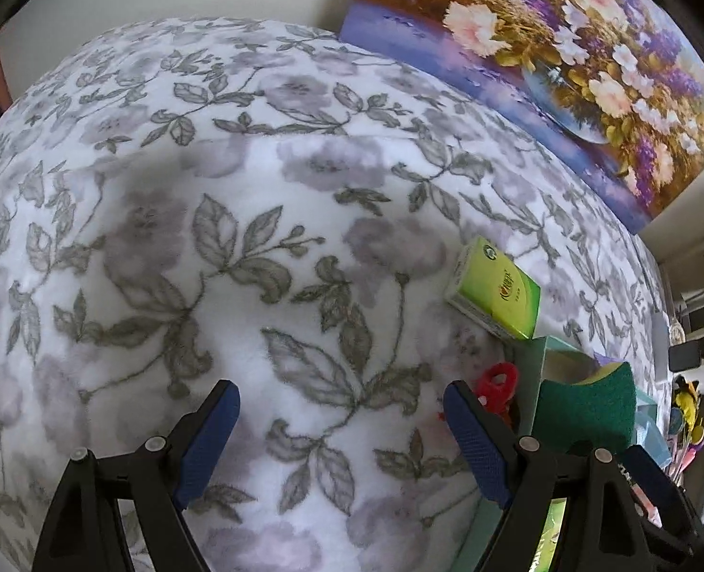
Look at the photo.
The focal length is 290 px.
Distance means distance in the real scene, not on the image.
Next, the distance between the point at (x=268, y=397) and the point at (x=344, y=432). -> 42 mm
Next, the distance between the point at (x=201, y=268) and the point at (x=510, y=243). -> 225 mm
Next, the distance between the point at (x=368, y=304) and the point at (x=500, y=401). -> 95 mm
